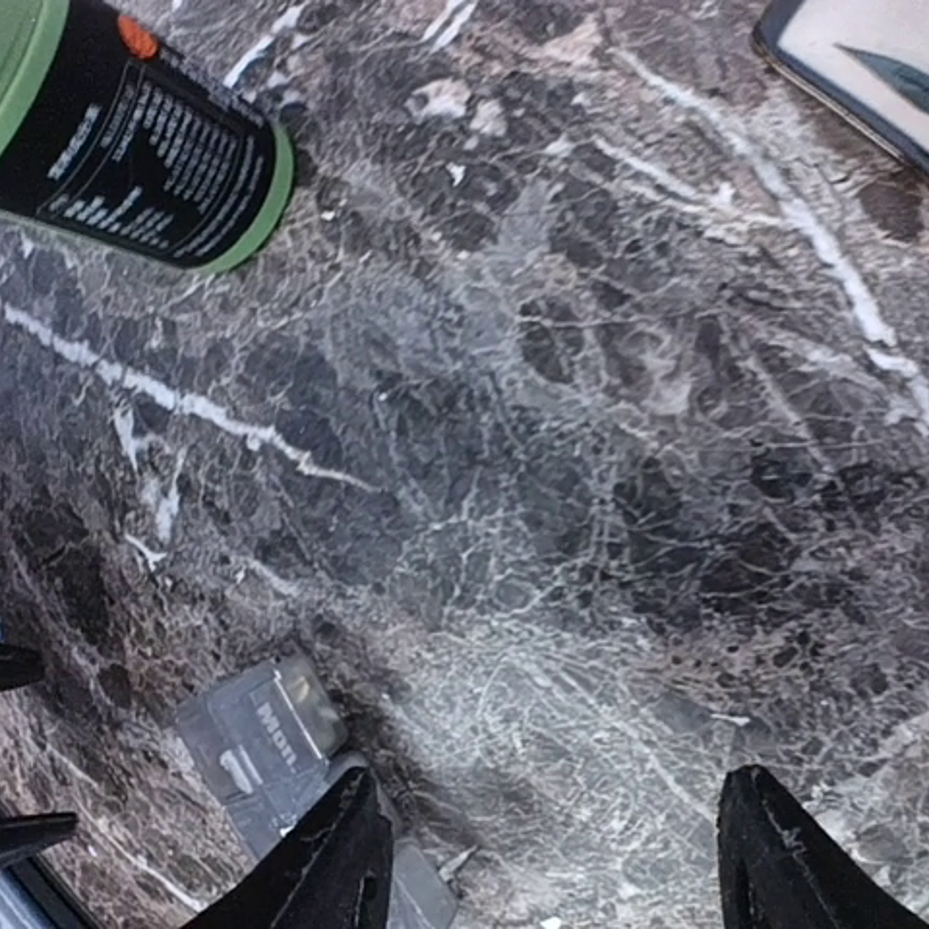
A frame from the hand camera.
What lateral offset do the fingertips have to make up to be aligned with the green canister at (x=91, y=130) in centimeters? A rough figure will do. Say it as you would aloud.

Left nine centimetres.

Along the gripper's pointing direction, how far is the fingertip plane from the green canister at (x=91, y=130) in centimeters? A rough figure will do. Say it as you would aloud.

Five centimetres.

